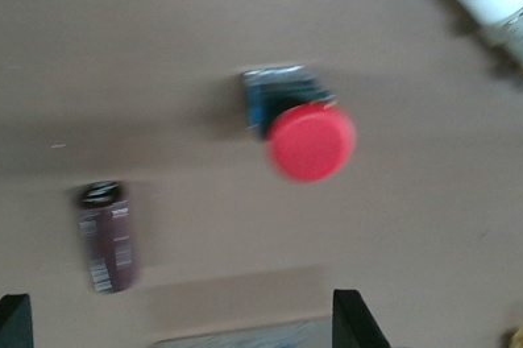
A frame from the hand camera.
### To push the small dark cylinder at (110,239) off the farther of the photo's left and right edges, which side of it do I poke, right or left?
left

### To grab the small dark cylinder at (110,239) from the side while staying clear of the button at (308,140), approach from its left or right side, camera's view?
left

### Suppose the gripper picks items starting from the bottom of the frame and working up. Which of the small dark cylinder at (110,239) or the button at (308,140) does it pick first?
the small dark cylinder

